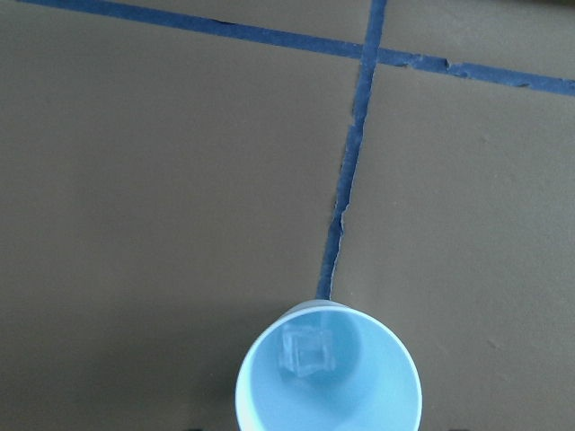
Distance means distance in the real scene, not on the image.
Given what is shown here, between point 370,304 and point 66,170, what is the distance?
8.27 inches

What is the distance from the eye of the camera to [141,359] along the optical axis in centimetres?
25.8

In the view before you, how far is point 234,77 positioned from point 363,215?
120 millimetres

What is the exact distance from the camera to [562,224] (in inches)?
9.97

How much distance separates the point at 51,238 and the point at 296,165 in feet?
0.533

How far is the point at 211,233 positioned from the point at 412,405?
0.149 meters

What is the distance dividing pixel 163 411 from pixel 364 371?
0.126m

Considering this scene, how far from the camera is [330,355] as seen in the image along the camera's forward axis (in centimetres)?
24.9

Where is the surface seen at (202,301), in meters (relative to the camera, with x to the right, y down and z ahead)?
(-0.054, 0.054, 0.259)

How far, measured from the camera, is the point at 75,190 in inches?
10.43

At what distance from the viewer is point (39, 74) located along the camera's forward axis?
10.60 inches

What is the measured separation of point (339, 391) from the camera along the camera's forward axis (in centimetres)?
24.2

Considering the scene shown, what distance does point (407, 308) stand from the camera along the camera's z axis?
0.254 metres

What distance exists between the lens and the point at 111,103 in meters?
0.267

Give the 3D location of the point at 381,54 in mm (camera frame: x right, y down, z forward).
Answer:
(58, -101, 262)

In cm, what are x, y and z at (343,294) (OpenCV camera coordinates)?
(3.4, 5.0, 25.6)

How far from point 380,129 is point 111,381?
0.752 feet

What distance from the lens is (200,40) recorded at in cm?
26.7
